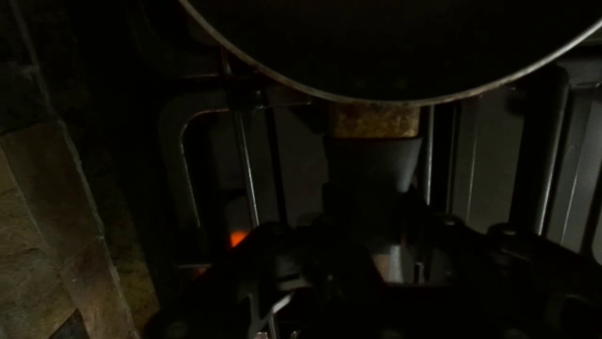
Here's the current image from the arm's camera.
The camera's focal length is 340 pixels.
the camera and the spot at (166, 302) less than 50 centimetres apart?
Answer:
Yes.
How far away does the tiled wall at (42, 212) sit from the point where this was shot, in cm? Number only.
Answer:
23.2
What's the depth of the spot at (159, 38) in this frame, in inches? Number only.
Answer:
8.0
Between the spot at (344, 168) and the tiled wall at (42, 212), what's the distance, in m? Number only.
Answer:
0.211
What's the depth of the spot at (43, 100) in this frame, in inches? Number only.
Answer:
9.3
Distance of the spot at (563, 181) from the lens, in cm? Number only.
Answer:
22.5
